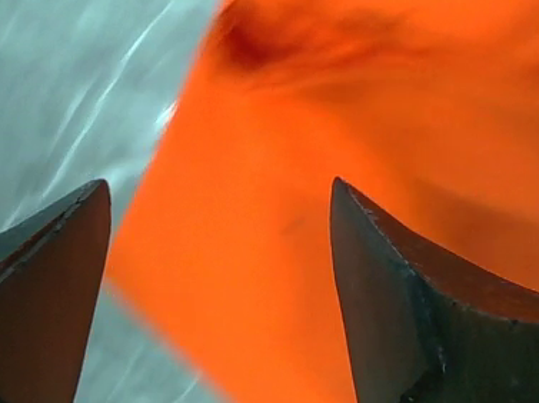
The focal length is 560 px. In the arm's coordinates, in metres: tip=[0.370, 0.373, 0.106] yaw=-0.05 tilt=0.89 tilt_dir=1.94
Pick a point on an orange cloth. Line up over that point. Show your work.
Orange cloth: at (446, 32)
Going straight down, the gripper lands at: (314, 159)
Offset right in the picture ~ 0.048 m
Offset up in the picture ~ 0.045 m
Picture right, in the arm's axes = (cos(yaw), sin(yaw)) = (cos(-0.05), sin(-0.05)) = (0.999, -0.050)
Picture up, in the arm's axes = (-sin(yaw), cos(yaw)) = (0.050, 0.999)
Move = offset right * picture right + offset up * picture up = 0.048 * (0.999, -0.050) + 0.045 * (0.050, 0.999) = (0.050, 0.043) m
New position = tip + move = (0.370, 0.373) + (0.050, 0.043) = (0.420, 0.416) m
Distance to move = sqrt(0.050**2 + 0.043**2) = 0.066 m
Lined up before the move (within 0.02 m)? 0.066 >= 0.02, so no
